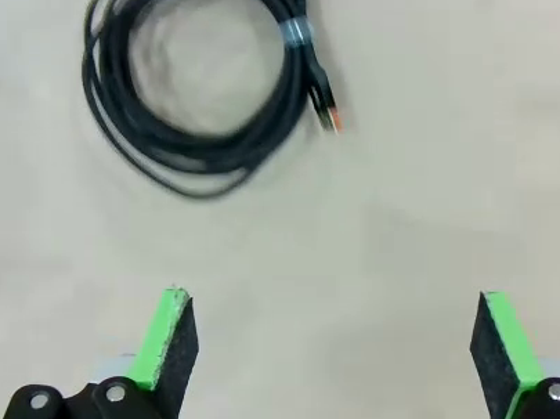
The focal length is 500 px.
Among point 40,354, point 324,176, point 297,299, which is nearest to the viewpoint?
point 324,176

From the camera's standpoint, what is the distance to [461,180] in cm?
27.3

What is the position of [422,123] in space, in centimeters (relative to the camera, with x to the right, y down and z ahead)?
(7.8, -4.7, 26.6)

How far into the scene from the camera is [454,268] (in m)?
0.287

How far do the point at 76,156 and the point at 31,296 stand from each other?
4.26 inches

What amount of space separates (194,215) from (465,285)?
168mm

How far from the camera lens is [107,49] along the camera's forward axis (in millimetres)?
246

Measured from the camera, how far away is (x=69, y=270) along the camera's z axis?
307 mm

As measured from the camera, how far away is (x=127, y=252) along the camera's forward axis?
0.300 m

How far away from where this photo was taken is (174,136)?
10.22 inches

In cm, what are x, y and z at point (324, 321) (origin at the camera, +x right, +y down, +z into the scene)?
(2.6, 6.9, 30.2)

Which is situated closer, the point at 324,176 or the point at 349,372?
the point at 324,176

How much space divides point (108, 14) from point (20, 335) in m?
0.233

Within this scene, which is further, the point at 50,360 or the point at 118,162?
the point at 50,360

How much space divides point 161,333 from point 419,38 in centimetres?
21.0

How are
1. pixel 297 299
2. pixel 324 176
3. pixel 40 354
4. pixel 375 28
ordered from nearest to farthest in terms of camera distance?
pixel 375 28 → pixel 324 176 → pixel 297 299 → pixel 40 354

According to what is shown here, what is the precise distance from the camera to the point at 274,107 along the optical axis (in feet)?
0.820

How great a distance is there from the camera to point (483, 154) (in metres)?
0.268

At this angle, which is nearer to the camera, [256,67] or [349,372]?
[256,67]

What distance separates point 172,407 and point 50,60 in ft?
0.781

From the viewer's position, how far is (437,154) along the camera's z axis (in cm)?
27.0

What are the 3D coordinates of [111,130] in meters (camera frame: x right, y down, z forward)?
(-0.099, -0.045, 0.278)
